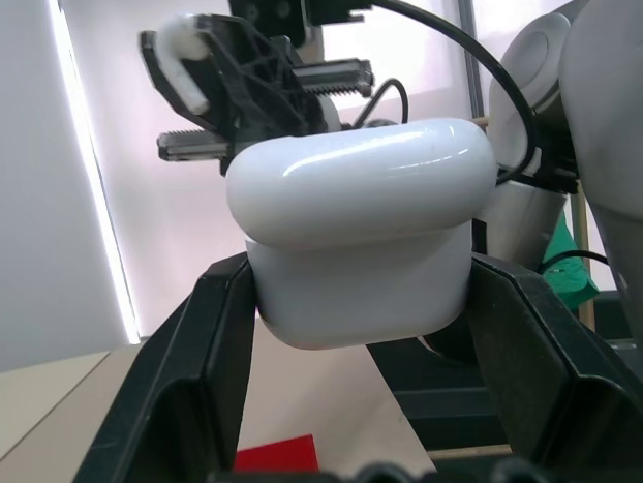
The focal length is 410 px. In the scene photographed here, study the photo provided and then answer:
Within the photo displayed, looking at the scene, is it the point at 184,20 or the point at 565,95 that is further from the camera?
the point at 565,95

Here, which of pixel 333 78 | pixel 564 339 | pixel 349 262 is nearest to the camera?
pixel 564 339

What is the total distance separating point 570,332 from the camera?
6.4 centimetres

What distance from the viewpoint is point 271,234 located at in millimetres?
75

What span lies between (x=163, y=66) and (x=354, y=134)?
5.8 centimetres

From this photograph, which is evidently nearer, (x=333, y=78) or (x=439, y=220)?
(x=439, y=220)

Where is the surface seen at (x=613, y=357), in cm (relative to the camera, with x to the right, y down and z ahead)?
(4.5, 1.8, 6.1)

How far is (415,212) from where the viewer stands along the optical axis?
73 millimetres

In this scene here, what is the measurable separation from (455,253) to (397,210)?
22mm

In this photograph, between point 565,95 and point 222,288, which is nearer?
point 222,288

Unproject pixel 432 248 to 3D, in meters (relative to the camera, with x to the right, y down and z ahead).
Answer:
(0.024, 0.002, 0.085)

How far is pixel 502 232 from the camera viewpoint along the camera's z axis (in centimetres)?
28.1

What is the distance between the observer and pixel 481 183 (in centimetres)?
7.3

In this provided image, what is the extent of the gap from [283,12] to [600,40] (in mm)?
172

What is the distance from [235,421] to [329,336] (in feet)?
0.092

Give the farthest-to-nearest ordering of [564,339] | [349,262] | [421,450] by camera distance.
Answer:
[421,450]
[349,262]
[564,339]

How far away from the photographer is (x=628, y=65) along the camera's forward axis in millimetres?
202

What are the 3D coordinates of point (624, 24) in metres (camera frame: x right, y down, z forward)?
(0.156, -0.112, 0.204)

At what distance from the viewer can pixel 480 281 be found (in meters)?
0.087

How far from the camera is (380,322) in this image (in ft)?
0.295

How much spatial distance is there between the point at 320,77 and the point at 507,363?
13.0 centimetres

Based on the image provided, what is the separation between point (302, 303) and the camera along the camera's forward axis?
8.9 cm

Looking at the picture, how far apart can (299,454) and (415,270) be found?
0.847 ft
